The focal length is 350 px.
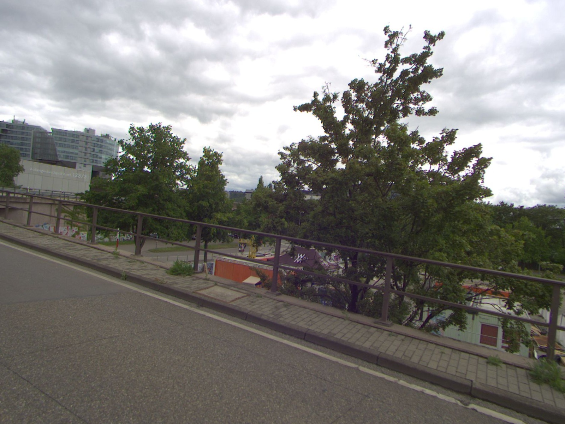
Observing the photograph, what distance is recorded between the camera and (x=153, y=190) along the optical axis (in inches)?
1162

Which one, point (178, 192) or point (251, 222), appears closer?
point (178, 192)

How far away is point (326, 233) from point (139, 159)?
96.8 feet

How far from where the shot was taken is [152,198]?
31.5m

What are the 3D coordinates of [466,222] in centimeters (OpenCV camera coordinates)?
(300, 16, 558)

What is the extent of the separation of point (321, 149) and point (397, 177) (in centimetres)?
279

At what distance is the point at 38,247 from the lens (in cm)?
891

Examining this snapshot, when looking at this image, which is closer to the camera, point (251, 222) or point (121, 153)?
point (121, 153)

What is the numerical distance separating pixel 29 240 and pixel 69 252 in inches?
91.0

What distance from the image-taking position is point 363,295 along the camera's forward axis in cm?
919

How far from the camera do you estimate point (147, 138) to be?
97.4 ft

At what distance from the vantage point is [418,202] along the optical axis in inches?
214

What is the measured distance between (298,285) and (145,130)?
28.4m

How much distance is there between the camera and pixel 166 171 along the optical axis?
101ft

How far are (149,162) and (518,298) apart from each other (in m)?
29.1

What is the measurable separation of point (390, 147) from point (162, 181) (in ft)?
84.3

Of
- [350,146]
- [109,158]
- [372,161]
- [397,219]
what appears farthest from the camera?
[109,158]

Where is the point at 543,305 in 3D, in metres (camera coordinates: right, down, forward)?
(4.83, 1.66, 6.26)

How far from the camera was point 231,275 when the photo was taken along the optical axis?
24424 mm

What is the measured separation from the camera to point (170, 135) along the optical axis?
34173mm

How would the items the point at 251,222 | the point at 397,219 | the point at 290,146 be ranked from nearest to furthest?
the point at 397,219 < the point at 290,146 < the point at 251,222

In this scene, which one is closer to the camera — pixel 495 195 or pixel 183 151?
pixel 495 195

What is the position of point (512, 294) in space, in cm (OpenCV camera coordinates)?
(453, 155, 668)
